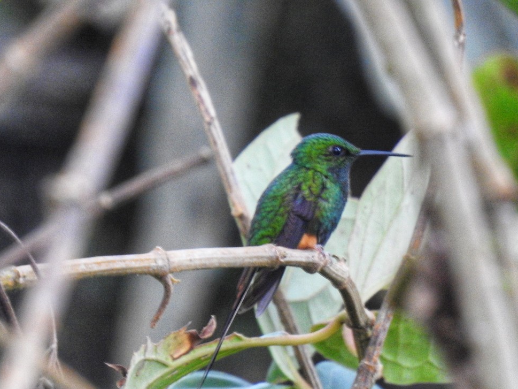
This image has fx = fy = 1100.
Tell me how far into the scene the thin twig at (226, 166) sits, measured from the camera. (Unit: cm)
26.8
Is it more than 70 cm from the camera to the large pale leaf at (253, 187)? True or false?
False.
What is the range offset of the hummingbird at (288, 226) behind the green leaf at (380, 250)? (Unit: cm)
8.5
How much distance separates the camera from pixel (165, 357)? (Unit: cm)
21.6
